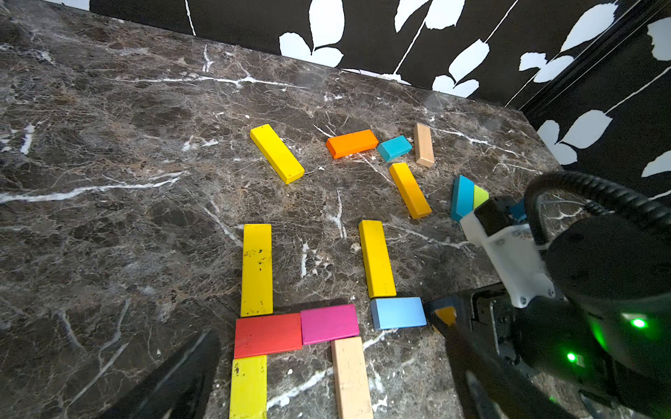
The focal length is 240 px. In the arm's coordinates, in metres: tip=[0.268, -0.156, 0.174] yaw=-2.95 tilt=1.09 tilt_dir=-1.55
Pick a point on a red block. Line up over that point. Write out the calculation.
Red block: at (266, 335)
Spot straight below the gripper: (277, 356)
Error right in the image ≈ -0.013 m
Error up in the image ≈ 0.016 m
Image right, in the arm's axes = (cos(yaw), sin(yaw)) = (cos(-2.95), sin(-2.95)) = (-0.982, -0.190)
Image up, in the arm's axes = (-sin(yaw), cos(yaw)) = (0.190, -0.982)
Move = error right × image right + error up × image up = -0.013 × (-0.982, -0.190) + 0.016 × (0.190, -0.982) = (0.016, -0.013) m
New position = tip + move = (0.268, -0.156) + (0.016, -0.013) = (0.284, -0.169) m
Distance to move = √(0.016² + (-0.013)²) = 0.021 m
Lined up before moving (within 0.02 m)? 0.021 ≥ 0.02, so no
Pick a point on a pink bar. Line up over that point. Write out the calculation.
Pink bar: at (329, 323)
Spot straight below the gripper: (277, 356)
Error right in the image ≈ 0.047 m
Error up in the image ≈ 0.028 m
Image right, in the arm's axes = (cos(yaw), sin(yaw)) = (cos(-2.95), sin(-2.95)) = (-0.982, -0.190)
Image up, in the arm's axes = (-sin(yaw), cos(yaw)) = (0.190, -0.982)
Move = error right × image right + error up × image up = 0.047 × (-0.982, -0.190) + 0.028 × (0.190, -0.982) = (-0.041, -0.036) m
New position = tip + move = (0.268, -0.156) + (-0.041, -0.036) = (0.227, -0.192) m
Distance to move = √((-0.041)² + (-0.036)²) = 0.055 m
Lined up before moving (within 0.02 m)? 0.055 ≥ 0.02, so no
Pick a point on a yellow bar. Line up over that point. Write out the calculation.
Yellow bar: at (269, 143)
Spot straight below the gripper: (277, 356)
Error right in the image ≈ -0.043 m
Error up in the image ≈ 0.236 m
Image right, in the arm's axes = (cos(yaw), sin(yaw)) = (cos(-2.95), sin(-2.95)) = (-0.982, -0.190)
Image up, in the arm's axes = (-sin(yaw), cos(yaw)) = (0.190, -0.982)
Move = error right × image right + error up × image up = -0.043 × (-0.982, -0.190) + 0.236 × (0.190, -0.982) = (0.087, -0.224) m
New position = tip + move = (0.268, -0.156) + (0.087, -0.224) = (0.355, -0.380) m
Distance to move = √(0.087² + (-0.224)²) = 0.240 m
Lined up before moving (within 0.02 m)? 0.240 ≥ 0.02, so no
